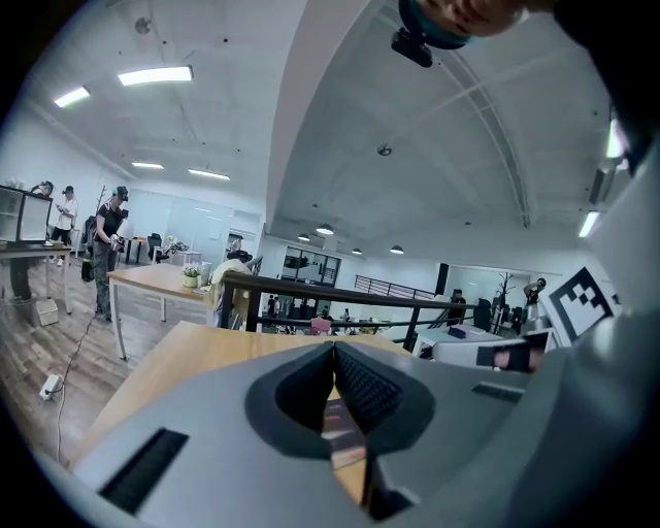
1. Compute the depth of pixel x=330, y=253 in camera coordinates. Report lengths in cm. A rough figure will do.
725 cm
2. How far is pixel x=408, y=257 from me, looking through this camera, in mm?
5585 mm
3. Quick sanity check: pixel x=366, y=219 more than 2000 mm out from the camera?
Yes
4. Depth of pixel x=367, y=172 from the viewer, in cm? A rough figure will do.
320 cm
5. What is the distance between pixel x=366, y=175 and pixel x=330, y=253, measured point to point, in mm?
4302 mm
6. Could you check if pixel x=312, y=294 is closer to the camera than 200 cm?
Yes
